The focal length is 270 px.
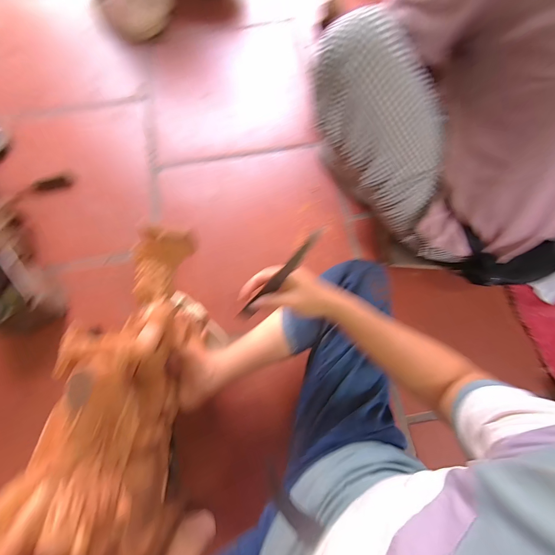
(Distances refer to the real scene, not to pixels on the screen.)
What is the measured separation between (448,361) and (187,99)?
97.8 cm

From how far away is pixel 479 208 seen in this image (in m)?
0.42

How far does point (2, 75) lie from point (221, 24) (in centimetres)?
68.0

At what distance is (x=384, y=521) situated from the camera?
0.746 feet

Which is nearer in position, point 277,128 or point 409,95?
point 409,95

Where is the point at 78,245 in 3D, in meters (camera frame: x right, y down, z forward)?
(-0.541, -0.085, 0.715)

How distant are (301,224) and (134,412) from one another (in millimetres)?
604

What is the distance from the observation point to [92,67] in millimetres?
851

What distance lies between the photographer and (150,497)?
39.1 centimetres

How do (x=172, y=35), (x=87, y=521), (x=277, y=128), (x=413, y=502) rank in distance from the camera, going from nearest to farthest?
(x=413, y=502), (x=87, y=521), (x=277, y=128), (x=172, y=35)

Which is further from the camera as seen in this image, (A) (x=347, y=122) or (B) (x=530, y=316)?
(B) (x=530, y=316)

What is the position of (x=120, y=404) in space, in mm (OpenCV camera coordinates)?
(-210, 170, 348)

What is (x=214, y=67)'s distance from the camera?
2.987 ft

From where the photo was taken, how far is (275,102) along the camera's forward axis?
80.9 cm

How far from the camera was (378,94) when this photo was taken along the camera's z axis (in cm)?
36.1

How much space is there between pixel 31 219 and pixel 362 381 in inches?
34.18

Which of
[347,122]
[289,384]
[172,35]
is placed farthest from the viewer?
[172,35]

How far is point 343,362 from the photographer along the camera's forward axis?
44.9 cm

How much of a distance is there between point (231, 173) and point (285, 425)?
696mm

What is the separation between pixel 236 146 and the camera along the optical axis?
810 mm

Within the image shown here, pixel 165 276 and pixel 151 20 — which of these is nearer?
pixel 165 276

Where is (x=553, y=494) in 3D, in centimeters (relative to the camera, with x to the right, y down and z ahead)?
(17.0, 13.4, 16.7)

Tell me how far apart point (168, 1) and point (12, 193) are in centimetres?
76.4
